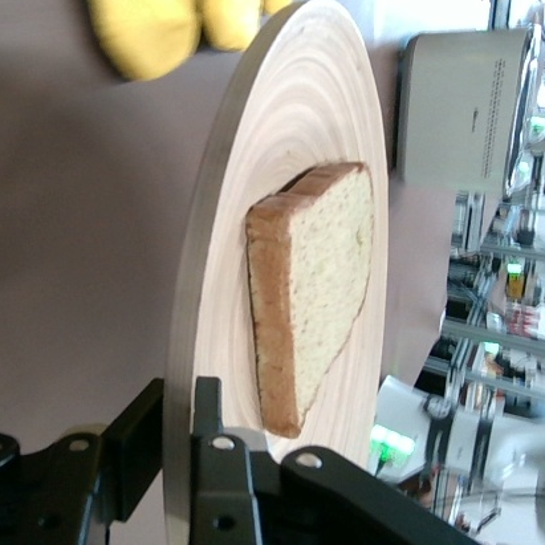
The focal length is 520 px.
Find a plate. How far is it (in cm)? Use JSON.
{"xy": [273, 122], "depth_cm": 21.6}
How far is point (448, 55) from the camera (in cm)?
75.7
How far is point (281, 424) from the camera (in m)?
0.244
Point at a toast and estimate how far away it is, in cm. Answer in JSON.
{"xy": [326, 265], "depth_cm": 25.3}
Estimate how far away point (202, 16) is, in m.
0.359
